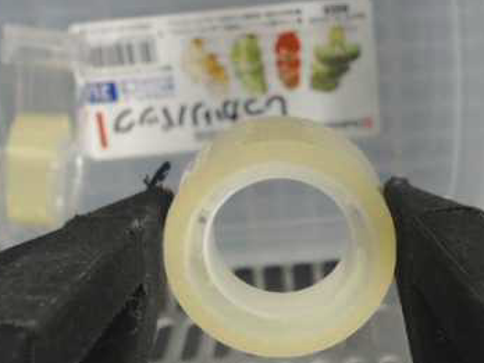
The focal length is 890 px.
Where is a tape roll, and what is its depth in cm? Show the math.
Position in the image: (259, 321)
Endpoints: (164, 237), (394, 237)
Span in the image = 394 - 164 = 230 px
Real span: about 4.0 cm
Depth = focal length * real span / span in the image = 890 * 4.0 / 230 = 15.5 cm
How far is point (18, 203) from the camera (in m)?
0.316
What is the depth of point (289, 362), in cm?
38.2
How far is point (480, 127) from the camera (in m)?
0.343
